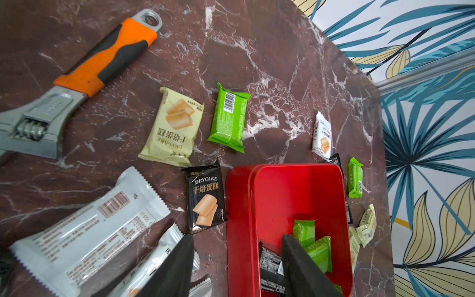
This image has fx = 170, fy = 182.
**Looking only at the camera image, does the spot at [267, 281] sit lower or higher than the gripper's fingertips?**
lower

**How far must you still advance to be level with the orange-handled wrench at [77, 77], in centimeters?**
roughly 9.0 cm

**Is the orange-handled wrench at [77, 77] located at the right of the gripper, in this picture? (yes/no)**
no

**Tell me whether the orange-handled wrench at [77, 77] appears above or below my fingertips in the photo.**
above

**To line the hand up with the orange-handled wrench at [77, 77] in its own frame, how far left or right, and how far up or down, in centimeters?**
13.6 cm left, 7.4 cm up

